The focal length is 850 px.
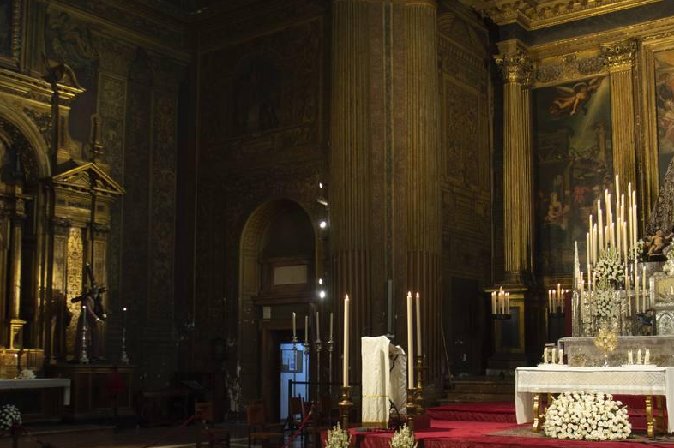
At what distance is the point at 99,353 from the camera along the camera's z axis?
16612mm

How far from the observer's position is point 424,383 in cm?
1499

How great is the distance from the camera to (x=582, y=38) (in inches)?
708

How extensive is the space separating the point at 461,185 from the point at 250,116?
4956 millimetres

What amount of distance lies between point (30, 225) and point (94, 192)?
1.43 meters

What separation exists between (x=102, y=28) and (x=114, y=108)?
1.69 meters

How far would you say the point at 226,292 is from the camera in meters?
18.7

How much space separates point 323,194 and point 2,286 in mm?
6604

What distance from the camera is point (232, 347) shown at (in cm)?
1844

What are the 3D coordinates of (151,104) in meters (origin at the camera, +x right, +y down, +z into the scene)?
(-4.16, -2.68, 19.34)

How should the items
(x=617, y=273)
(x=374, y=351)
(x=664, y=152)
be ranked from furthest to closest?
1. (x=664, y=152)
2. (x=617, y=273)
3. (x=374, y=351)

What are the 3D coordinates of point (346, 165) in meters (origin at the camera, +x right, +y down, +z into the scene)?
(0.17, -1.07, 15.91)

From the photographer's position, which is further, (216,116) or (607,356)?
(216,116)

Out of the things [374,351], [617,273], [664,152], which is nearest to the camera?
[374,351]

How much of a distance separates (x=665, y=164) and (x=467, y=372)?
5.61m

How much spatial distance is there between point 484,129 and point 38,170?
9.34 meters

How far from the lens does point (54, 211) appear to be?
1691cm

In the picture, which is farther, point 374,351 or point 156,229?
point 156,229

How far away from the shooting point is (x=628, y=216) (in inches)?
670

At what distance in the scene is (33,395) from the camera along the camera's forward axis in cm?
1566

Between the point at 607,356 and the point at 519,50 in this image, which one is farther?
the point at 519,50

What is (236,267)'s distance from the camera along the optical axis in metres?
18.6

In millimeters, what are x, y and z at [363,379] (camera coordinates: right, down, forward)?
(343, 2047, 11106)
